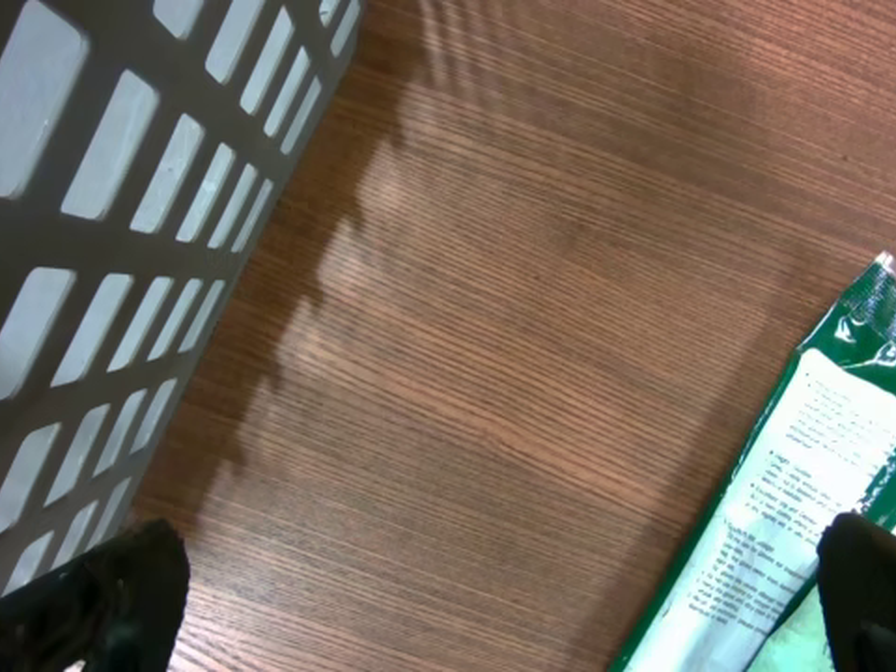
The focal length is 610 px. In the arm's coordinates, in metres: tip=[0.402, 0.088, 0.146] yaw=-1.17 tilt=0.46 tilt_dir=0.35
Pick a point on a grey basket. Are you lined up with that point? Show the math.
Grey basket: pixel (73, 243)
Going straight down, the gripper lands at: (490, 420)
Gap right in the picture ≈ -0.078 m
Gap up in the picture ≈ 0.049 m
Picture right, in the arm's axes = (cos(yaw), sin(yaw)) = (cos(-1.17), sin(-1.17)) = (0.390, -0.921)
Picture up, in the arm's axes = (-sin(yaw), cos(yaw)) = (0.921, 0.390)
Move = gap right * picture right + gap up * picture up = -0.078 * (0.390, -0.921) + 0.049 * (0.921, 0.390) = (0.015, 0.091) m
Target = tip + move = (0.402, 0.088) + (0.015, 0.091) = (0.417, 0.179) m
Length of the move = sqrt(0.015^2 + 0.091^2) = 0.092 m
Lined up (within 0.02 m)? 0.092 >= 0.02, so no
